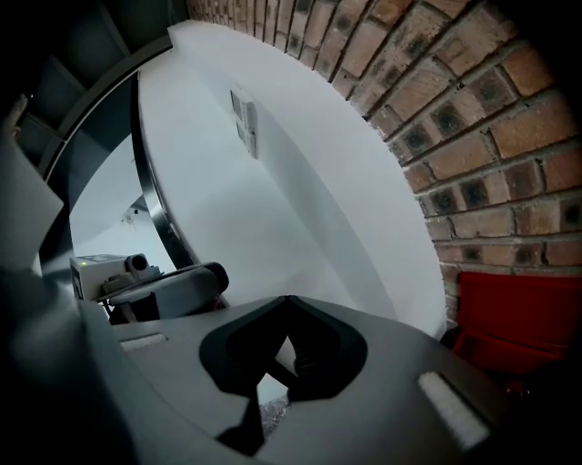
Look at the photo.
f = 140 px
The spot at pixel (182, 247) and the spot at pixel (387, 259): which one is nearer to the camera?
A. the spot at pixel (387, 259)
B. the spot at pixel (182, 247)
A
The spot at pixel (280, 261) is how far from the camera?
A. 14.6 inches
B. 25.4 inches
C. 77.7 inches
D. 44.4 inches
A
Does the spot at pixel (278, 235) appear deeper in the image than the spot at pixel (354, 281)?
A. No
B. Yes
B
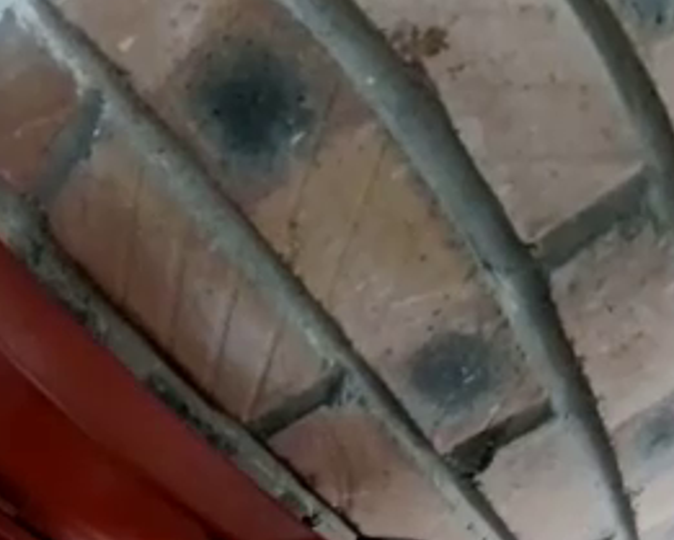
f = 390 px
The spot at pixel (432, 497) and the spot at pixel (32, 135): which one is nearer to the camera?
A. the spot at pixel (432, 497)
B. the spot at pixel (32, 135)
B
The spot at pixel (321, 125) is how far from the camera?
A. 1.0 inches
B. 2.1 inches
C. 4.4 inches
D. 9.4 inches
C
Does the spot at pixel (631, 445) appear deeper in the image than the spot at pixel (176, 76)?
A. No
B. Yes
B
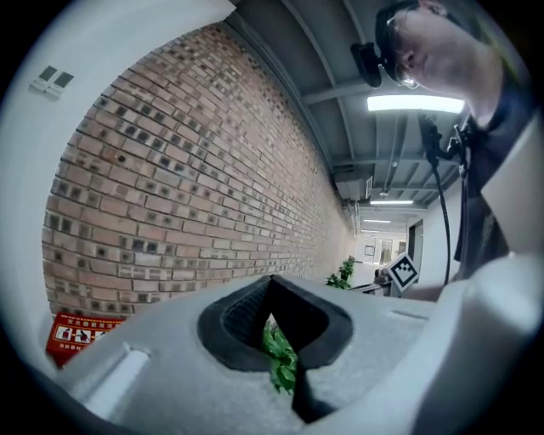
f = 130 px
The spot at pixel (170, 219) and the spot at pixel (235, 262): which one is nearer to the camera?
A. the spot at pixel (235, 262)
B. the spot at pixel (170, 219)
B
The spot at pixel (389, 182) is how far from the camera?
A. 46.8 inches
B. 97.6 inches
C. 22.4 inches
B
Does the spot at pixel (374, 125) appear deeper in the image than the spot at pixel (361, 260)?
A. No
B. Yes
A
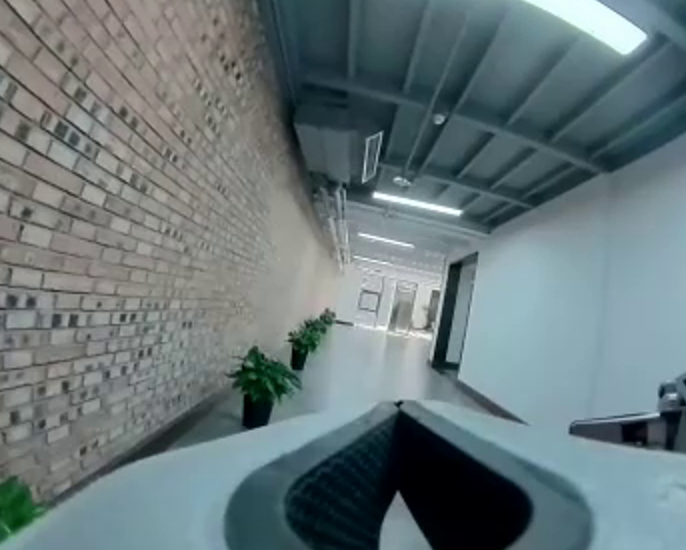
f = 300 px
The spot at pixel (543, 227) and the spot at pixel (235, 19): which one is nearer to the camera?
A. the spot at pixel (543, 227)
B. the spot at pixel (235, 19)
B
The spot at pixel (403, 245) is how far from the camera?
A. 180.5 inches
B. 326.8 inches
A
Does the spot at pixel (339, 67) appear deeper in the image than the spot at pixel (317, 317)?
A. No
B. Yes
A
